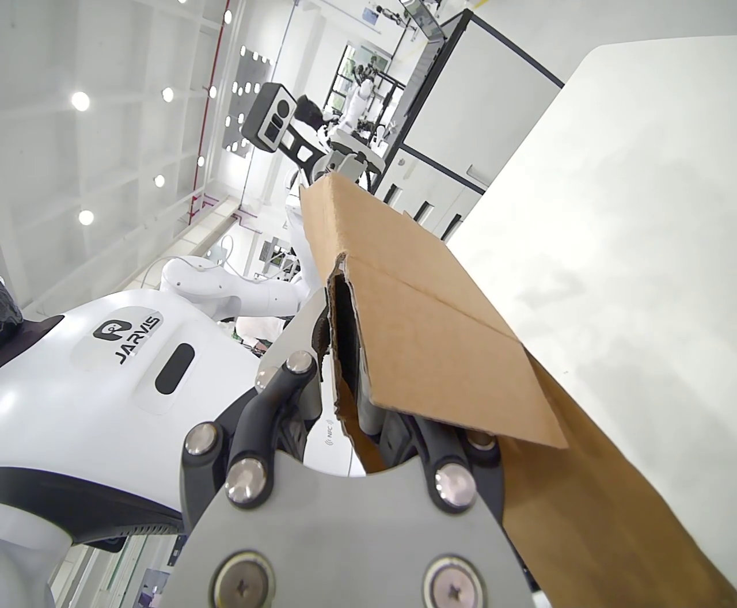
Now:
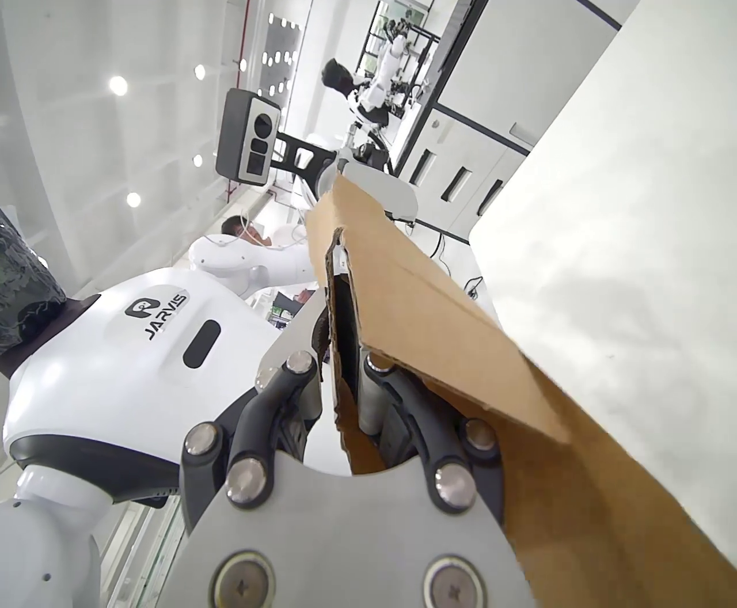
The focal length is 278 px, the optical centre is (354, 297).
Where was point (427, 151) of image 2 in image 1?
[394, 185]
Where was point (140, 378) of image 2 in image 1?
[108, 405]
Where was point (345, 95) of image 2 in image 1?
[315, 129]
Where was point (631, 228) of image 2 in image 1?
[575, 258]
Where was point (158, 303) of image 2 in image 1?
[129, 325]
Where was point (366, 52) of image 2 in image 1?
[333, 90]
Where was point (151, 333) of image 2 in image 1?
[122, 356]
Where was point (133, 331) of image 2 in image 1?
[102, 355]
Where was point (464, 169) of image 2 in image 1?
[427, 203]
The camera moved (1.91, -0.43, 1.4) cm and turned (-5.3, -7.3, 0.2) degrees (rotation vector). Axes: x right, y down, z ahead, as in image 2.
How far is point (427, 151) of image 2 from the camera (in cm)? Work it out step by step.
Match in image 1: (394, 185)
Lens distortion: small
Corrected for the turn = (394, 185) rotated by (5.3, 7.3, -0.2) degrees = (433, 150)
Disparity in x = 433 − 427 = 6 px, too small to triangulate
Depth ≈ 83.6 cm
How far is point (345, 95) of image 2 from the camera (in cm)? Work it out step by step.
Match in image 1: (315, 129)
Lens distortion: too large to triangulate
Depth ≈ 191.7 cm
